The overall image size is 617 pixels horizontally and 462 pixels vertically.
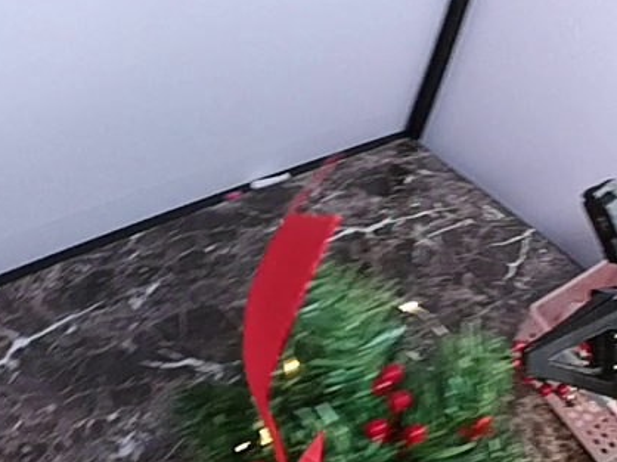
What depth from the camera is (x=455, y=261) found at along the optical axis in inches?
27.48

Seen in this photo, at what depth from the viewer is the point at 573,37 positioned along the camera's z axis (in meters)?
0.708

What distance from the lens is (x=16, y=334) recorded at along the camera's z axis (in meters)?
0.457

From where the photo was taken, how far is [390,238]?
2.320 ft

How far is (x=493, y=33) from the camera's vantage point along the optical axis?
2.672ft

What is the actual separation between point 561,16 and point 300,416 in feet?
2.562

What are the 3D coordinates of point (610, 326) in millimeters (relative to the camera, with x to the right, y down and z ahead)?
(189, 59, 275)

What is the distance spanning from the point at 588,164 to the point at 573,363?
587mm

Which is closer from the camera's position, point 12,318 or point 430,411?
point 430,411

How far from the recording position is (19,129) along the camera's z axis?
444mm

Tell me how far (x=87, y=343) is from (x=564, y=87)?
31.25 inches

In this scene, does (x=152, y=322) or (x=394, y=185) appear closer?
(x=152, y=322)

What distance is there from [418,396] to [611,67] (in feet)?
2.346

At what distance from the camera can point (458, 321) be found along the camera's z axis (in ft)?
2.011

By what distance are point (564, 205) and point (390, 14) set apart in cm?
44.7

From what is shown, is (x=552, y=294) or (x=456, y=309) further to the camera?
(x=456, y=309)

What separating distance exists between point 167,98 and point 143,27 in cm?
10.0

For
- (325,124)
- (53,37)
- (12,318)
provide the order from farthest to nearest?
(325,124), (12,318), (53,37)

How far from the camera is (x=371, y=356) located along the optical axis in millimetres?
225

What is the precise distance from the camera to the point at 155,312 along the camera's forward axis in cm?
52.6

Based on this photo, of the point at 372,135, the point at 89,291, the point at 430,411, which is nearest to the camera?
the point at 430,411

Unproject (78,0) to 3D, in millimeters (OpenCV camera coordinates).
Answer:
(-213, -218, 409)

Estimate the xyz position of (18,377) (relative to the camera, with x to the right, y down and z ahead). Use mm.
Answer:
(-281, 143, 423)
